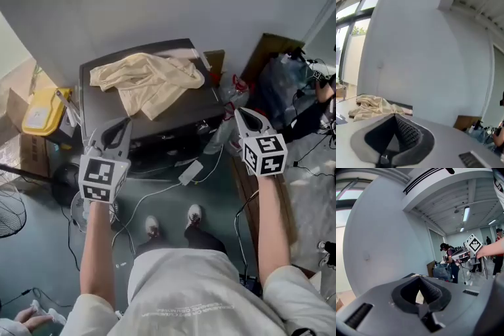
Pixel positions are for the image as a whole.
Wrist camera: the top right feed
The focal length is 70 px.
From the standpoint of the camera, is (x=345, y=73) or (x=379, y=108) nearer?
(x=379, y=108)

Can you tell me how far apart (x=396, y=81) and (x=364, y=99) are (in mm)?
506

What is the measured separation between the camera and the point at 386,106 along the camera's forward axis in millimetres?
421

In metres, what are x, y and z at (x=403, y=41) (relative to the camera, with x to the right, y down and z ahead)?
(-0.196, -0.575, 0.823)

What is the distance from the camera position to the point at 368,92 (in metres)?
0.845

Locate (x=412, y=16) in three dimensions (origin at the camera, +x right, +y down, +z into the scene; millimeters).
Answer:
(-39, -1004, 783)

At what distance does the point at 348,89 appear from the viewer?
1.028 meters

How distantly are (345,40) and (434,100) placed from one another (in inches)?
91.58

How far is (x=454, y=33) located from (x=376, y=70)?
1292mm

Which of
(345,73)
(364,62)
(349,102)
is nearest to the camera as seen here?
(349,102)

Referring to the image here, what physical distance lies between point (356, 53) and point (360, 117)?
152.2 cm

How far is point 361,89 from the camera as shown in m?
0.821

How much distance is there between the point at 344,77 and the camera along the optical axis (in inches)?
38.55

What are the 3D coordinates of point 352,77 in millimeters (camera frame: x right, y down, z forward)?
(-1443, -128, 1013)

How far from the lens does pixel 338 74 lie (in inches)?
35.07

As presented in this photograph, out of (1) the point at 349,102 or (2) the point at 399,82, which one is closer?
(1) the point at 349,102

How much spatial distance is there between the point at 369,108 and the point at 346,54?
171.3 centimetres

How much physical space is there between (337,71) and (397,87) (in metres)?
1.743

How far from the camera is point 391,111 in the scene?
39.4 centimetres

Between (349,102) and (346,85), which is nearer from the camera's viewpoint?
(349,102)

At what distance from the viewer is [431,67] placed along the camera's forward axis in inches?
35.88

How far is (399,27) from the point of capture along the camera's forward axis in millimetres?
784

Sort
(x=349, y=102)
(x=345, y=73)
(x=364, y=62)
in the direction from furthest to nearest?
(x=345, y=73) → (x=364, y=62) → (x=349, y=102)
